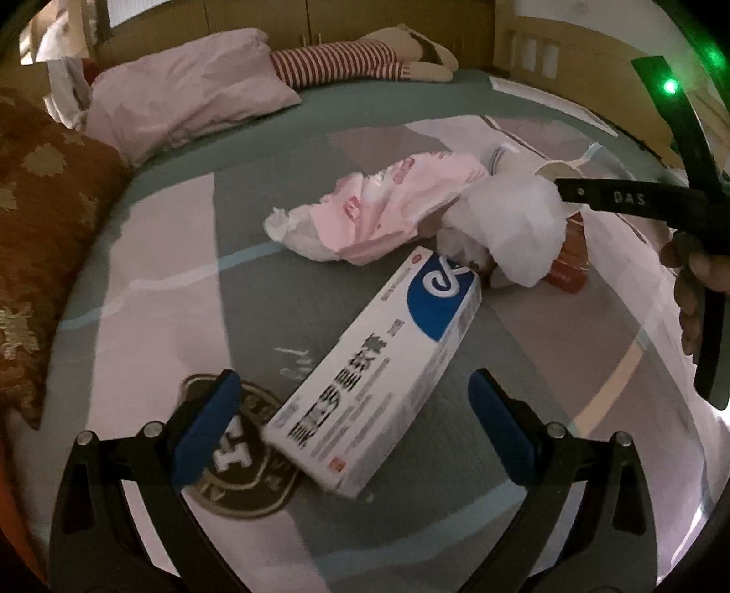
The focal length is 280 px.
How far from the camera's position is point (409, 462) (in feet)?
0.357

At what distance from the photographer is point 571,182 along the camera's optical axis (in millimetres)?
146

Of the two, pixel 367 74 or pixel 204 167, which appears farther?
pixel 367 74

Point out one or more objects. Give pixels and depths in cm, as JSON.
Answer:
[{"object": "pink wrapper", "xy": [388, 205], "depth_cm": 15.4}, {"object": "crumpled white tissue", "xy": [507, 227], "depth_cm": 11.9}, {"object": "white-and-blue carton", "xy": [378, 365], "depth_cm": 11.3}]

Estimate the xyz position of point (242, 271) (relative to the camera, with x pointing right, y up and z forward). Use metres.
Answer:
(-0.078, 0.016, 0.186)

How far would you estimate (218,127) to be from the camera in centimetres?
41.8

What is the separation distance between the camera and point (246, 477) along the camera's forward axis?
0.343ft

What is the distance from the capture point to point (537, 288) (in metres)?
0.164

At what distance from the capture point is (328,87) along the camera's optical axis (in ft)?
1.981

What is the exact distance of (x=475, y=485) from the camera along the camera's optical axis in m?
0.098

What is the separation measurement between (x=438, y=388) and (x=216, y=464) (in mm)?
118

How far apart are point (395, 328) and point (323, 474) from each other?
7.0 cm

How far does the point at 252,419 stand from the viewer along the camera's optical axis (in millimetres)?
123

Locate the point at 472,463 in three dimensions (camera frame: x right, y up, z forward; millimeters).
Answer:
(55, -78, 105)

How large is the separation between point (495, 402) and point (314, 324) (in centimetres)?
10.5

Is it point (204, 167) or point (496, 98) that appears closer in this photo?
point (204, 167)

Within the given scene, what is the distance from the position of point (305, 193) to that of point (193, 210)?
120 mm

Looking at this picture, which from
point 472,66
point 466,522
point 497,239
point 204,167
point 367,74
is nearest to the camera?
point 466,522
